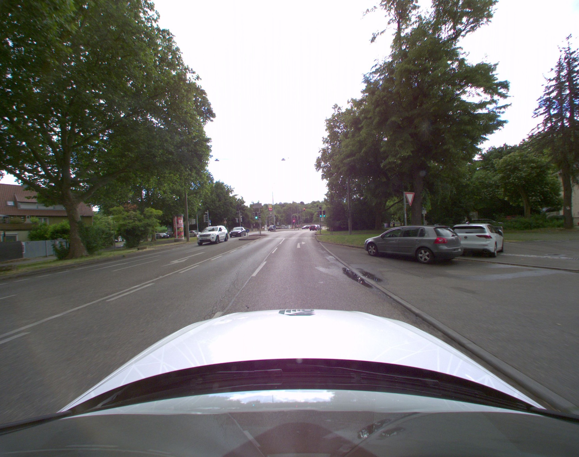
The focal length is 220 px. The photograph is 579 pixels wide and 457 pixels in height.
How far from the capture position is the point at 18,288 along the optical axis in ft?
21.6

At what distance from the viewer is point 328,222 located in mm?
39508

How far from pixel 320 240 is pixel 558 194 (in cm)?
2562

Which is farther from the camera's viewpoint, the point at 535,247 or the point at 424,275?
the point at 535,247

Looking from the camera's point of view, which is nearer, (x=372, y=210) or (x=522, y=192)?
(x=522, y=192)

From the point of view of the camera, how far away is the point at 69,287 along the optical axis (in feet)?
20.7

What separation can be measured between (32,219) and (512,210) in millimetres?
85058

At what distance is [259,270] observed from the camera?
26.0 feet

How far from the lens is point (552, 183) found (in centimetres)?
2202

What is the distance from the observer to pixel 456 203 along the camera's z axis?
25.7 metres

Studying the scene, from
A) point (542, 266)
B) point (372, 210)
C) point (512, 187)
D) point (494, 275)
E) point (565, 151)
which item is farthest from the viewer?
point (372, 210)

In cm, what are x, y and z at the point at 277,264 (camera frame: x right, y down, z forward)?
(-69, 155, 909)

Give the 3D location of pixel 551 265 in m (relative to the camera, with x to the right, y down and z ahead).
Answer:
(8.37, 1.21, 7.03)

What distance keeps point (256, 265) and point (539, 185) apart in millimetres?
30473

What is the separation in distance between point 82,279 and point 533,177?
36.5 m

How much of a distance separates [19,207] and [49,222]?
4210 millimetres

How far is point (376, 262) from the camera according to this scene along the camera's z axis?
890 cm

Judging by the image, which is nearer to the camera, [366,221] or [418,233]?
[418,233]

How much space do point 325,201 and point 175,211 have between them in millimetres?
25405

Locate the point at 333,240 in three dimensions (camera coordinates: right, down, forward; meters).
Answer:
(3.31, 1.08, 17.84)

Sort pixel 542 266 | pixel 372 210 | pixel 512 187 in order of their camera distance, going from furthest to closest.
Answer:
pixel 372 210
pixel 512 187
pixel 542 266

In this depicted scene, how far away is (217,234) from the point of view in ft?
70.3

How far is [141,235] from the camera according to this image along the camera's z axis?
2677cm
